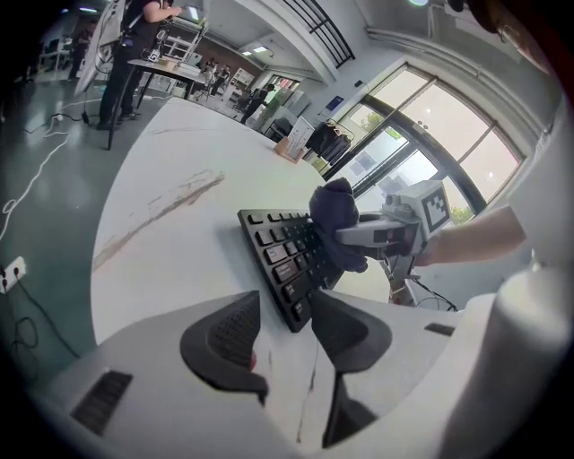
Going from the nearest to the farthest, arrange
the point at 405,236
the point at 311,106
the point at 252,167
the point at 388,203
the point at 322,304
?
the point at 322,304
the point at 405,236
the point at 388,203
the point at 252,167
the point at 311,106

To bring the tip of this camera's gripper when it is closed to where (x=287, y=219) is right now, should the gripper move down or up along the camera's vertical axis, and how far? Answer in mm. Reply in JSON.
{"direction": "up", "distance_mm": 63}

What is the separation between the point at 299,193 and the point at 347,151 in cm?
323.9

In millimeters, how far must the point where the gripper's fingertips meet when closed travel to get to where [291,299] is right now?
13

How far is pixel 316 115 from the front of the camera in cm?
299.6

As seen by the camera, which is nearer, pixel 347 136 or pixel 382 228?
pixel 382 228

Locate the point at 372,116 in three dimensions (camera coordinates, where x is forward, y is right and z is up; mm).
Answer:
(2340, 2120, 2652)

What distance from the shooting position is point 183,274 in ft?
0.276

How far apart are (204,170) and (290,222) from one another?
13.5cm

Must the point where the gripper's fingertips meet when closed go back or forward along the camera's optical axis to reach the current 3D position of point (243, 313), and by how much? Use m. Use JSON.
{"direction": "back", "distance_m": 0.038}

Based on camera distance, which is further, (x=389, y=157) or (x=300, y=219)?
(x=389, y=157)

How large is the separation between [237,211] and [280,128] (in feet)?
13.010

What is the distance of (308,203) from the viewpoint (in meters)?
0.323

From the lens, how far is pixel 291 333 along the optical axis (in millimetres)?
108

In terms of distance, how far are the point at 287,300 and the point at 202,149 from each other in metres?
0.244

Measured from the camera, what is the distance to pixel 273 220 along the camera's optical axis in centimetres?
15.5

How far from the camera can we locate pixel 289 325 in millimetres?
105

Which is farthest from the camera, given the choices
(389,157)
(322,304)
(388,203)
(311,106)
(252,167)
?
(311,106)

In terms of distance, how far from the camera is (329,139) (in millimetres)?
2590

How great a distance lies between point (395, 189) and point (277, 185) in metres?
2.996

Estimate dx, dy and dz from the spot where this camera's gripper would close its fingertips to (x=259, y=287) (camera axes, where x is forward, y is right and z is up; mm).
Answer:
(10, -31, -4)

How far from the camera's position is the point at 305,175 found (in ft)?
1.556

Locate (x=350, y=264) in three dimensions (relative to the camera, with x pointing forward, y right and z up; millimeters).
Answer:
(198, 105, -59)

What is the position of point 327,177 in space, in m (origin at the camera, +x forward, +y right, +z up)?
(3.111, 1.071, 1.216)

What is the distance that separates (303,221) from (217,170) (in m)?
0.148

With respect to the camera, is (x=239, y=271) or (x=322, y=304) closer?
(x=322, y=304)

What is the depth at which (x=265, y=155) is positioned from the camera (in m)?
0.339
